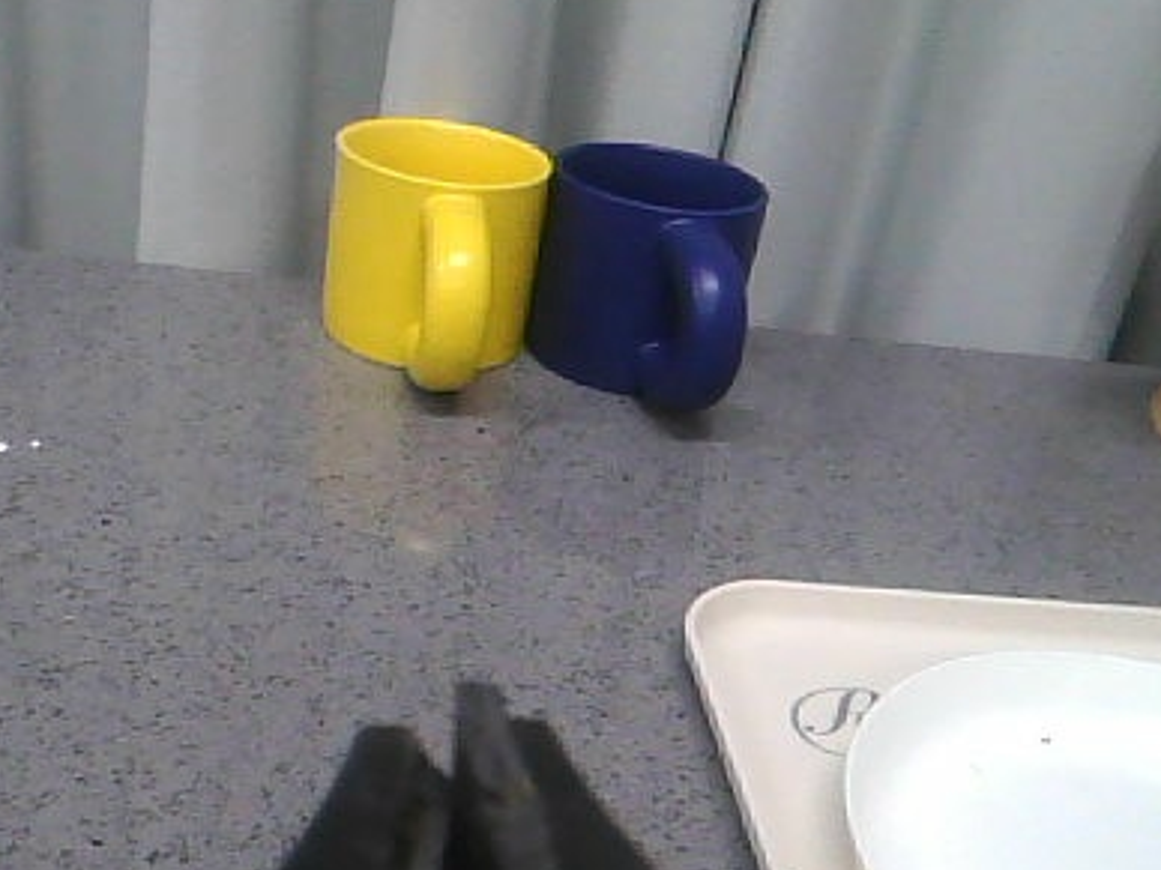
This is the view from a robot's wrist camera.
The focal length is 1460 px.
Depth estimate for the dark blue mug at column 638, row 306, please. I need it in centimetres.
Approximately 58.2cm.
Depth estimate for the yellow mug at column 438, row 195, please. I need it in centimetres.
Approximately 55.9cm.
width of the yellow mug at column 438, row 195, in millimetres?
84mm wide.
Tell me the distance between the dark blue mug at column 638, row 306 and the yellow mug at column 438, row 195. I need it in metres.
Just about 0.091m.
